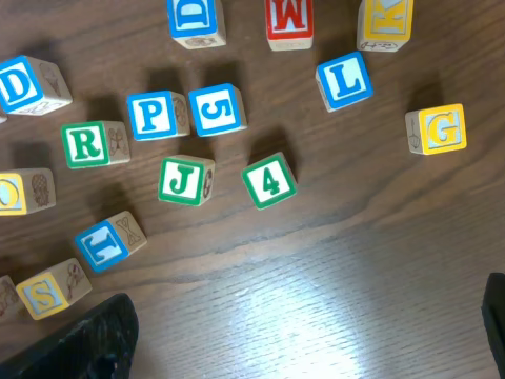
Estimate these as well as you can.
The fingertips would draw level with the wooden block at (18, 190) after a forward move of 141 millimetres.
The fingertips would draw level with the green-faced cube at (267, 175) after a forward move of 143 millimetres.
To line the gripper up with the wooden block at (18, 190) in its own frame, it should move 197 millimetres to the left and 28 millimetres down.
